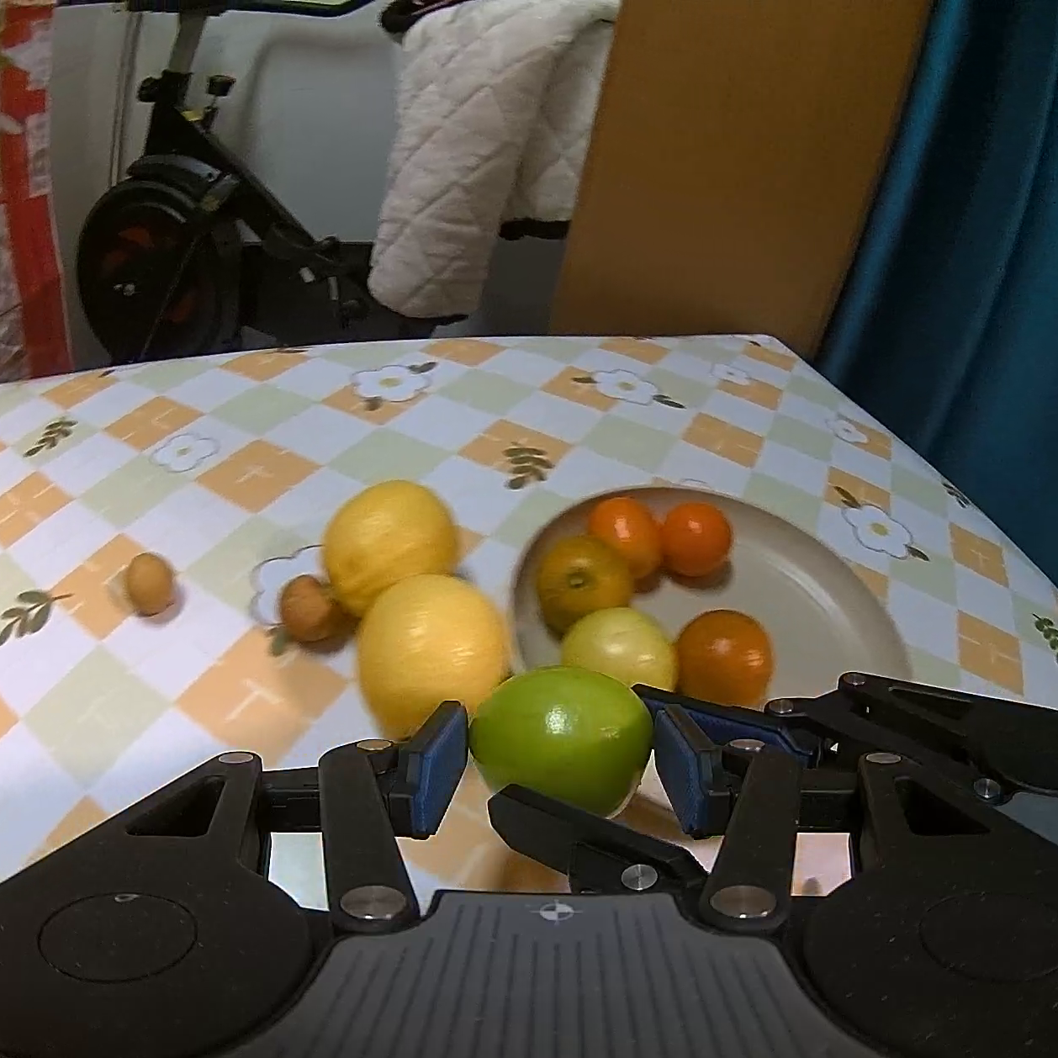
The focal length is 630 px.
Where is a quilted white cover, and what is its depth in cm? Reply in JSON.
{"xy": [481, 152], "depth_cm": 65.5}
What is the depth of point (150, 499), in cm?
29.9
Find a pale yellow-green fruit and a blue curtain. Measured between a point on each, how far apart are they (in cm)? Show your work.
Pale yellow-green fruit: at (620, 648), depth ~ 22.8 cm
Blue curtain: at (1036, 253), depth ~ 40.8 cm
Difference across the image ~ 54.1 cm
Depth difference = 40.8 - 22.8 = 18.0 cm
Distance = sqrt(difference across the image**2 + depth difference**2) = sqrt(54.1**2 + 18.0**2) = 57.0 cm
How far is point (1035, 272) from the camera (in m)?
0.417
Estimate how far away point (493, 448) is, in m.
0.386
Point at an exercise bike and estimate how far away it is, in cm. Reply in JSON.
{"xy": [178, 253], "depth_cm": 91.4}
